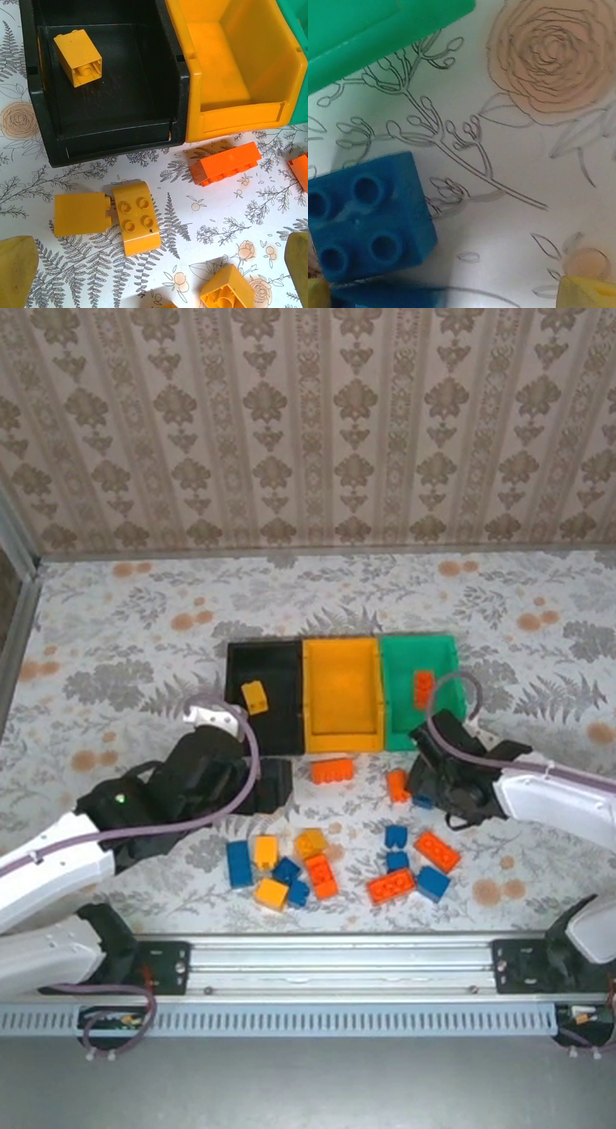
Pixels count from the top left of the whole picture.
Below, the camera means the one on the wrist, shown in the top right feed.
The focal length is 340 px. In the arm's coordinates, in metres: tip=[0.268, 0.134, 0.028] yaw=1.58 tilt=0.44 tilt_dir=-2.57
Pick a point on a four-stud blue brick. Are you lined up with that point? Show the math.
Four-stud blue brick: at (367, 218)
Spot straight below the gripper: (456, 271)
Error right in the image ≈ -0.021 m
Error up in the image ≈ 0.021 m
Image right, in the arm's axes = (cos(yaw), sin(yaw)) = (cos(1.58), sin(1.58)) = (-0.009, 1.000)
Image up, in the arm's axes = (-sin(yaw), cos(yaw)) = (-1.000, -0.009)
Move = error right × image right + error up × image up = -0.021 × (-0.009, 1.000) + 0.021 × (-1.000, -0.009) = (-0.021, -0.021) m
Goal = tip + move = (0.268, 0.134) + (-0.021, -0.021) = (0.247, 0.113) m
Length of the move = √((-0.021)² + (-0.021)²) = 0.030 m
Lined up (within 0.02 m)? 0.030 ≥ 0.02, so no
